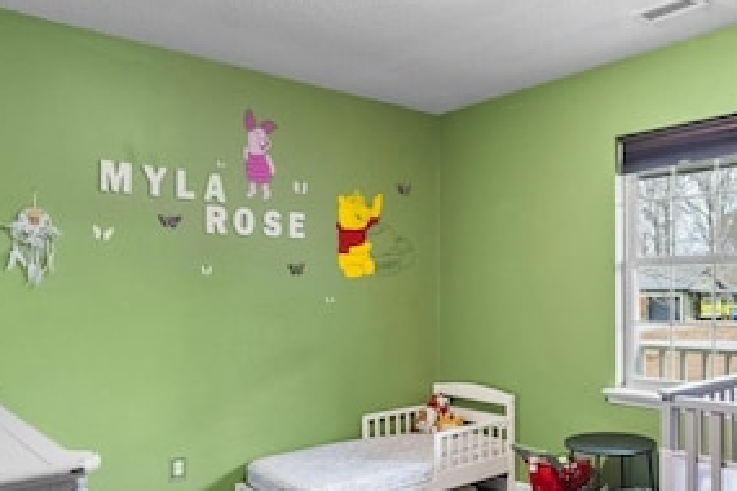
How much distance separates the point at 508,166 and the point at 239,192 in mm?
1512

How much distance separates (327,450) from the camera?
379cm

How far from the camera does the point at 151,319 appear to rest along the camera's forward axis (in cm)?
359

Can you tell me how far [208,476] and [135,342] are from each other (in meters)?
0.77

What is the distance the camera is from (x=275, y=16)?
3.20m

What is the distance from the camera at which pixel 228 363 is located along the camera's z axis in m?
3.77

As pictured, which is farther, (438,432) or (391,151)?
(391,151)

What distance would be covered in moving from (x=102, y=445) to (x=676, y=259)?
2872mm

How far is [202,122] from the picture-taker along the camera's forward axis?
377cm

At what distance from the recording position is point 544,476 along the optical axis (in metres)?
3.16

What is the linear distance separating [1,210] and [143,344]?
0.81m

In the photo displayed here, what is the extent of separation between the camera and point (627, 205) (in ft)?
11.4

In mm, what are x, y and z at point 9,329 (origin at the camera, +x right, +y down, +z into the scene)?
(-1451, 373, 3298)

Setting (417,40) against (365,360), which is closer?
(417,40)

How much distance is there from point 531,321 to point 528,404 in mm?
489

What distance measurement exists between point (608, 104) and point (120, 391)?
2781 millimetres

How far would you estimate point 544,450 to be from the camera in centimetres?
376

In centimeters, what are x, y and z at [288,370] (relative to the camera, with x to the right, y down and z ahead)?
(-40, 70, 393)

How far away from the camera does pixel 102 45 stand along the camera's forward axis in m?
3.56

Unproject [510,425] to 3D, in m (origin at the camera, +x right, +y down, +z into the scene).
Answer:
(0.85, 1.06, 3.90)
